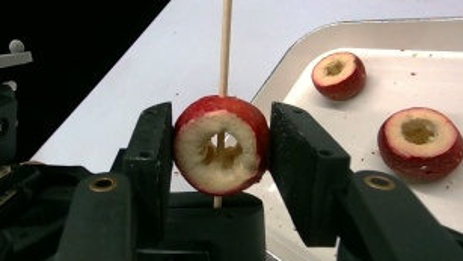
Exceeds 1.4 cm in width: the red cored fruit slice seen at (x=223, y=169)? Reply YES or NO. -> YES.
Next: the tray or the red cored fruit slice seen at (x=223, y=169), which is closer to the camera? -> The red cored fruit slice.
